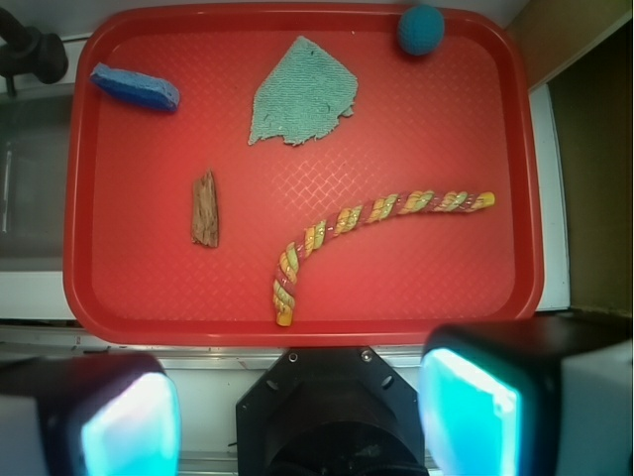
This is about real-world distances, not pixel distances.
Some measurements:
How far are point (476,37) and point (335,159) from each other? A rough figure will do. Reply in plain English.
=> Roughly 192 mm in a straight line.
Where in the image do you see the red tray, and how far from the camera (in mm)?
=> (296,328), 270 mm
